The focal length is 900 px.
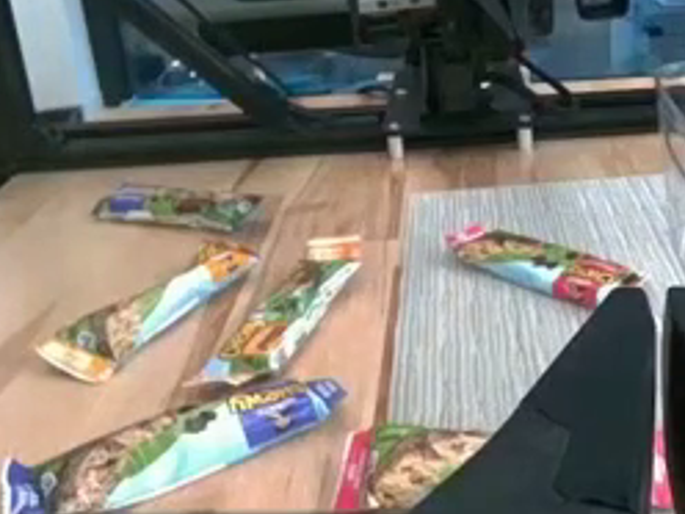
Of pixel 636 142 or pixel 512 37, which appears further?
pixel 636 142

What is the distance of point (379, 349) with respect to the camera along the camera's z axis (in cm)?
47.4

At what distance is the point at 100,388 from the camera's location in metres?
0.480

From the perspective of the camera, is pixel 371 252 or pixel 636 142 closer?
pixel 371 252

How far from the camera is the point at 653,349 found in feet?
0.271

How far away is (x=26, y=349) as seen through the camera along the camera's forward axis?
1.731 feet

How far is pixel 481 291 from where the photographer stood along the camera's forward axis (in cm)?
51.3

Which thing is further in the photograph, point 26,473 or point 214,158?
point 214,158

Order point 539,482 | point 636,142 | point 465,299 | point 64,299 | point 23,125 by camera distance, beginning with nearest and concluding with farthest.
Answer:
point 539,482 < point 465,299 < point 64,299 < point 636,142 < point 23,125

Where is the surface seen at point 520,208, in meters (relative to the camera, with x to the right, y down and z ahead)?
(0.123, -0.033, 0.617)

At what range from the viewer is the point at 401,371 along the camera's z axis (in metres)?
0.451

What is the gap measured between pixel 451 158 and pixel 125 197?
0.244 meters

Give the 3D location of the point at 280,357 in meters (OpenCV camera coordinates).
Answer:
(-0.027, 0.048, 0.465)

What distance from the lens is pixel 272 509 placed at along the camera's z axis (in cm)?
37.6

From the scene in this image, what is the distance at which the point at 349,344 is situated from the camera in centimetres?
48.1

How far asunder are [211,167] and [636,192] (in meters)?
0.354

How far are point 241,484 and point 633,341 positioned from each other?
0.328 metres

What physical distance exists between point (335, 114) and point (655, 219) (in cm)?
33.2

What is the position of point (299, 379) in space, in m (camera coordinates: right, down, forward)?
(-0.018, 0.058, 0.457)

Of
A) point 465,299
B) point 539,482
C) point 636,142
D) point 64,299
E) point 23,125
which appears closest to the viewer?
point 539,482

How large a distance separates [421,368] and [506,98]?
1.218ft

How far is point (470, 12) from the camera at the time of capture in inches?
20.89

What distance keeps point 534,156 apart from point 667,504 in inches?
16.53
